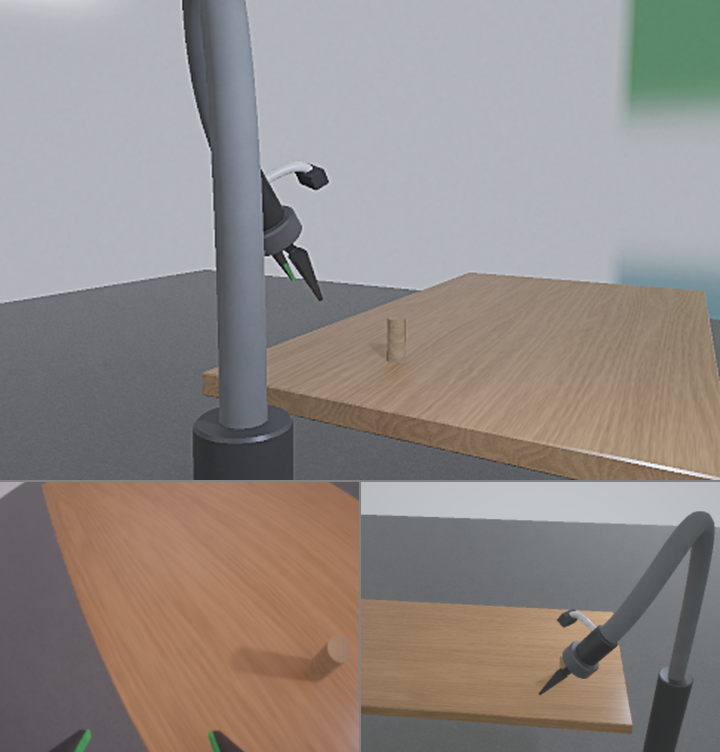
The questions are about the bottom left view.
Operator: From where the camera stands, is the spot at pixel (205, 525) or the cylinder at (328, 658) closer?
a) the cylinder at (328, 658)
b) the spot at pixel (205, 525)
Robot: a
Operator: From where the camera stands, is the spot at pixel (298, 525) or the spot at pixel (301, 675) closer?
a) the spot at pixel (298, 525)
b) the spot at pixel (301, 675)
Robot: b
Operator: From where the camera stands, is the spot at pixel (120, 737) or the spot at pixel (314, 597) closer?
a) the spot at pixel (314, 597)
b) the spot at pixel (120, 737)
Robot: a
